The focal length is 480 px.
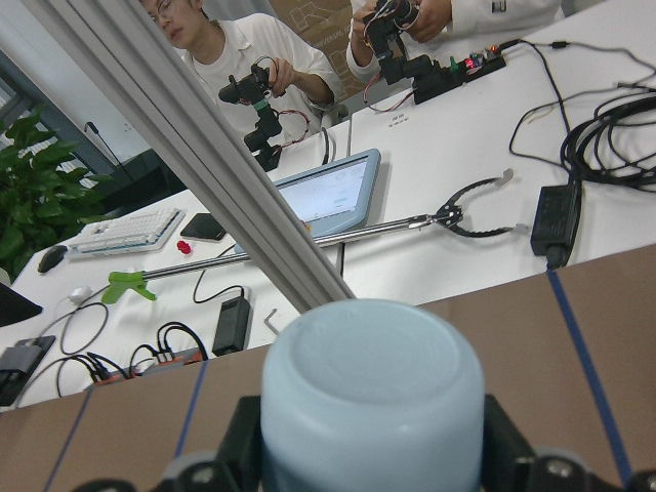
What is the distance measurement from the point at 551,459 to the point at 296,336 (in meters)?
0.068

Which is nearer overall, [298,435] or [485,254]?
[298,435]

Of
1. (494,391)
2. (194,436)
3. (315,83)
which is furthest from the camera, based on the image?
(315,83)

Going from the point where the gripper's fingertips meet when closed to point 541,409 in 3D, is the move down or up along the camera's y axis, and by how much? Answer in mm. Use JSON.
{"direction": "down", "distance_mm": 91}

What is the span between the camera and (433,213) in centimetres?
79.1

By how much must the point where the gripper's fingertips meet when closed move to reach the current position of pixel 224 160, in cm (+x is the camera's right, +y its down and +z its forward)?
(-10.3, -13.2, 25.4)

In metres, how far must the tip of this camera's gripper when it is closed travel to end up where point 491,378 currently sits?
0.357

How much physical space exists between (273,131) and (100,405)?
2.280ft

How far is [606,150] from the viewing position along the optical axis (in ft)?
2.280

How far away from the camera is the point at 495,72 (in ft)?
3.222

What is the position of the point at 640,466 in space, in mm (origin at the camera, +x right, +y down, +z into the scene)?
(243, 173, 370)

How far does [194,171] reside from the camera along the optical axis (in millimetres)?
425

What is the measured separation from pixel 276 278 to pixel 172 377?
0.309 metres

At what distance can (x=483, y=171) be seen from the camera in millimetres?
799

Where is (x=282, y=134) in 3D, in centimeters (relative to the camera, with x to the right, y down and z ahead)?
(-12.2, -28.3, 121.4)

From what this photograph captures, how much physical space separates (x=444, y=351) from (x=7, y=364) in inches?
49.86

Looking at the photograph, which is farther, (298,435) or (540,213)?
(540,213)

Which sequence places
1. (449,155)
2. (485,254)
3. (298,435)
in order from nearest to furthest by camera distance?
(298,435)
(485,254)
(449,155)

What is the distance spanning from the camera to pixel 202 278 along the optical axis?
0.988m

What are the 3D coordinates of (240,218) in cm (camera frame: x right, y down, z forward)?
(-8.6, -2.6, 45.9)

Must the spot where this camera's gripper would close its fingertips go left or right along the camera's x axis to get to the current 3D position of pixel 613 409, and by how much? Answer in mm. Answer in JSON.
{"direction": "right", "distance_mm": 231}

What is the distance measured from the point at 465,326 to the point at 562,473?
437 millimetres

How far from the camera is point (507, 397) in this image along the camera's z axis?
0.456 m

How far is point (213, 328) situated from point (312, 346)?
0.773 metres

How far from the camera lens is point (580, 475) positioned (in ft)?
0.343

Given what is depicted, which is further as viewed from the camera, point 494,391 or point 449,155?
point 449,155

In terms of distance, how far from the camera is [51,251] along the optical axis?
146.7 cm
